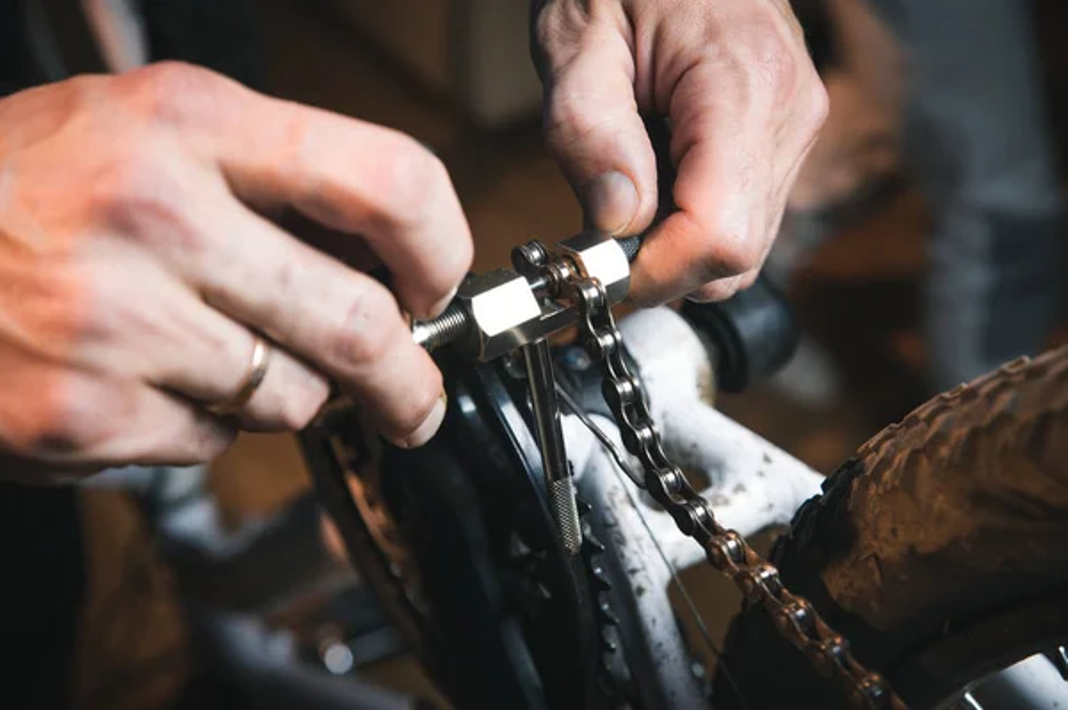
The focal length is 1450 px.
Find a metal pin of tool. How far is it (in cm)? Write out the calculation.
Location: (552, 443)
Edges: (534, 342), (572, 554)
Size in the image = √((572 − 534)² + (554 − 342)²) = 215 px
Real size ≈ 5.5 cm
Distance = focal length × real size ÷ size in the image = 1450 × 5.5 ÷ 215 = 37.1 cm
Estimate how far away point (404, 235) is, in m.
0.327
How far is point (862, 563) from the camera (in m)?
0.344
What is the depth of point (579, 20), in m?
0.452
